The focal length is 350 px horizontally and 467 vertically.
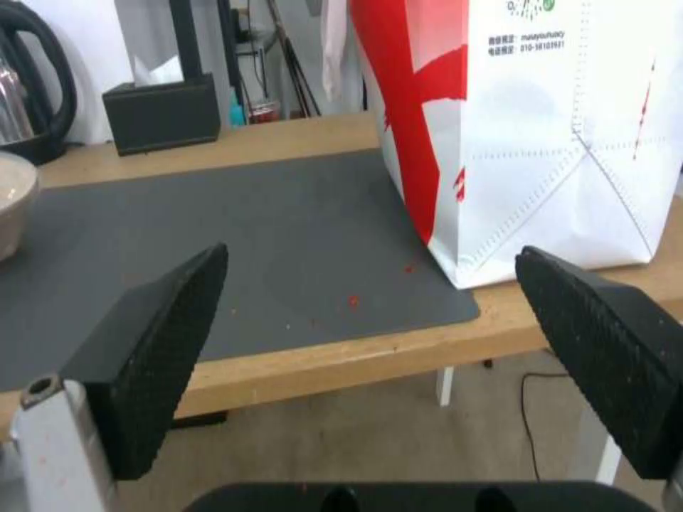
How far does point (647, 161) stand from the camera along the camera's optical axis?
0.284 m

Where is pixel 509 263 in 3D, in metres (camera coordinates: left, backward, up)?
(-0.152, -0.312, -0.004)

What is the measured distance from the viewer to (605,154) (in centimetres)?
28.2

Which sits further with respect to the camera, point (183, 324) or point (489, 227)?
point (489, 227)

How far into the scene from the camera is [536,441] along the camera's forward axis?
116.2 centimetres

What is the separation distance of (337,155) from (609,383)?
58.5 centimetres

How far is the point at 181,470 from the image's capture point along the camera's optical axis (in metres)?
1.059

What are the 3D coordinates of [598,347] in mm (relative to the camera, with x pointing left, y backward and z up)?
(-65, -86, -17)

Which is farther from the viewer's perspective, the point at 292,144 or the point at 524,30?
the point at 292,144

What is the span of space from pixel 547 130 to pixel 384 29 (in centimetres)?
15.2

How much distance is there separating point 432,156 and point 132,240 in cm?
36.9

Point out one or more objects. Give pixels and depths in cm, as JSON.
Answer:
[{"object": "bag", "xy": [534, 129], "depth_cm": 27.7}]

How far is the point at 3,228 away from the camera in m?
0.390

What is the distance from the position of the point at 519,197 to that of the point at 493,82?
77 mm

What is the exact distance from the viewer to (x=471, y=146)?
284 millimetres

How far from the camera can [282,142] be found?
0.723 meters

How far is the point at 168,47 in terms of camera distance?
0.911 m

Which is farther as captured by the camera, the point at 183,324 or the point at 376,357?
the point at 376,357
